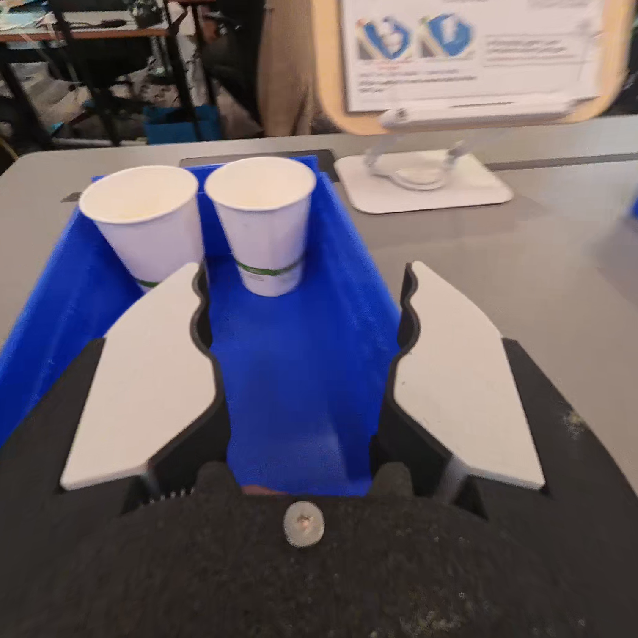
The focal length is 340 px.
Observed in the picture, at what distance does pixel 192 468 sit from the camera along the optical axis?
7.1 cm

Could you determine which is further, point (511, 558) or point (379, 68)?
point (379, 68)

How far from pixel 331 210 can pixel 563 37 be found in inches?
12.66

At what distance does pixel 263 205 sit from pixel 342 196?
245 millimetres

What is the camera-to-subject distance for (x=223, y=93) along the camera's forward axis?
112.65 inches

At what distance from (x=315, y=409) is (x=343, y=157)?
17.12 inches

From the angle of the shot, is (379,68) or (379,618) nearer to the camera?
(379,618)

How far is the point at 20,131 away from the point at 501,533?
9.686 feet

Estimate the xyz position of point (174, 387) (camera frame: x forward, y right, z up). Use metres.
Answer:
(0.075, -0.032, -0.014)

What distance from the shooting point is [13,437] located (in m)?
0.065

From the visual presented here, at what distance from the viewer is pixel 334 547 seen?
5.0 cm

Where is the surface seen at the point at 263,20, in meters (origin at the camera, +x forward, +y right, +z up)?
(1.291, -0.235, 1.248)

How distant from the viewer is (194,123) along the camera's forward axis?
1742 mm

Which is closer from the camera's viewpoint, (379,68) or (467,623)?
(467,623)

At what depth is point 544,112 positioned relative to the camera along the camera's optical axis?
34.2 centimetres

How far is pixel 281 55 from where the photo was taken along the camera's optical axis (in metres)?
1.335

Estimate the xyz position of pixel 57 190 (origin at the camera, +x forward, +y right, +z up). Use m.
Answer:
(0.467, -0.383, 0.191)

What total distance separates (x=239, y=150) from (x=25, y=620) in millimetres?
625

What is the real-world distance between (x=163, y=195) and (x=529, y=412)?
28.1cm

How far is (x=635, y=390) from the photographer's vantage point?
0.939 ft

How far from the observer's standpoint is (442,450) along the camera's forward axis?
0.066 metres
